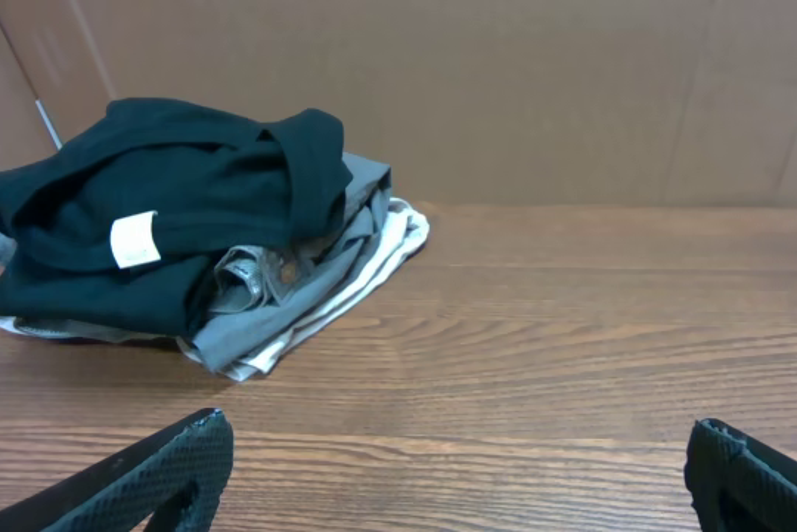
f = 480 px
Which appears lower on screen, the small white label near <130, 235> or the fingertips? In the picture, the fingertips appear lower than the small white label near <130, 235>.
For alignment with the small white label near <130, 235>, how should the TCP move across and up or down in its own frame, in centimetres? The gripper should go 21.2 cm to the left and 4.3 cm down.
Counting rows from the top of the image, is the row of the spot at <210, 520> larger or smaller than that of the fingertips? The row number is larger for the spot at <210, 520>.
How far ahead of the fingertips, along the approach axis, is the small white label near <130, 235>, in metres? Around 0.211 m to go.
